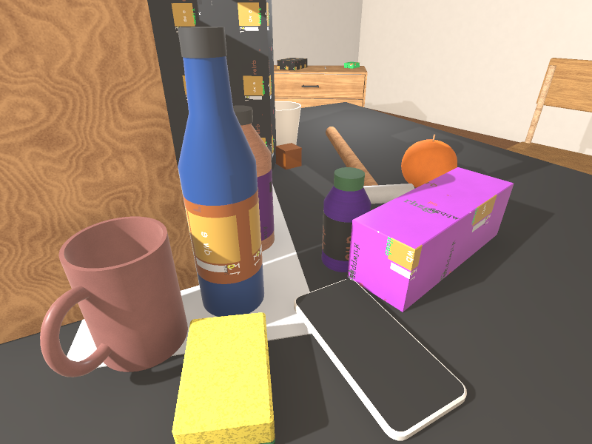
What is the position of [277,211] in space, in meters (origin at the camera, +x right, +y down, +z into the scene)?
(-0.025, -0.015, 0.498)

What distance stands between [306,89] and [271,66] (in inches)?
67.97

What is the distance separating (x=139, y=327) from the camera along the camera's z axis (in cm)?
25.6

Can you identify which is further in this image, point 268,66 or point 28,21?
point 268,66

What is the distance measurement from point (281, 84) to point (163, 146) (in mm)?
2060

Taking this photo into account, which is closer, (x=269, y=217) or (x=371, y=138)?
(x=269, y=217)

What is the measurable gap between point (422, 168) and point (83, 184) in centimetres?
42.7

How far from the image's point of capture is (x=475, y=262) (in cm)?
39.6

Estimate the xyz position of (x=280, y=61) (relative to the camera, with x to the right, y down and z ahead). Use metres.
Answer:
(-0.095, -1.003, 2.212)

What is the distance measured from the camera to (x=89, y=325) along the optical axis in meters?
0.259

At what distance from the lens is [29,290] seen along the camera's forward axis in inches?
11.38

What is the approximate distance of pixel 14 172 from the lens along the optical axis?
0.815ft

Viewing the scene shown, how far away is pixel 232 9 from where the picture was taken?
1.660 feet

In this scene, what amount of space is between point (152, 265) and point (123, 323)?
4.7 centimetres

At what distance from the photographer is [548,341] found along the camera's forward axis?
0.300 meters

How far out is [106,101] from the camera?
0.832ft

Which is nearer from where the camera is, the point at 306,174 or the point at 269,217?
the point at 269,217
